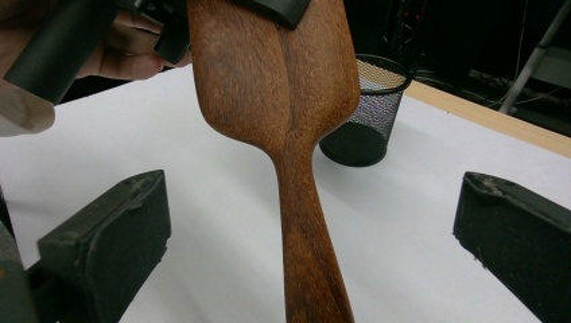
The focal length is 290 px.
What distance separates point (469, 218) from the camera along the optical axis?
0.269 feet

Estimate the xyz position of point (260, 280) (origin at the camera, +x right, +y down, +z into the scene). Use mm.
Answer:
(-19, 97, 238)

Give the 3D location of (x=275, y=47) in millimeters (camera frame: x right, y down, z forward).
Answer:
(-4, -55, 140)

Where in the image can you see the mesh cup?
(366, 115)

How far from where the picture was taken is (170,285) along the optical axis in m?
0.233

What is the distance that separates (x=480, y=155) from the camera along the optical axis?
1.160 feet

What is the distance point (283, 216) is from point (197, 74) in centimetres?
8.0

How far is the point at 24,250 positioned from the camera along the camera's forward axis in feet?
0.836

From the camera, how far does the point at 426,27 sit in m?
1.807

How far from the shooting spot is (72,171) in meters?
0.328

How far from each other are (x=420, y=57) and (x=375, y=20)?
0.485 metres

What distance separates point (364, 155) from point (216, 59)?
0.229 metres

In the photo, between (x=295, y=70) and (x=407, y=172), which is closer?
(x=295, y=70)

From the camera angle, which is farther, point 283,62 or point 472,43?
point 472,43

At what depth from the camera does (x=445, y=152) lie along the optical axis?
35.8 centimetres

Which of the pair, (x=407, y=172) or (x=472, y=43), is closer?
(x=407, y=172)

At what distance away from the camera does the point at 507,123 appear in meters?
0.433

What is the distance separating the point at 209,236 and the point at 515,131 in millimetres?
443
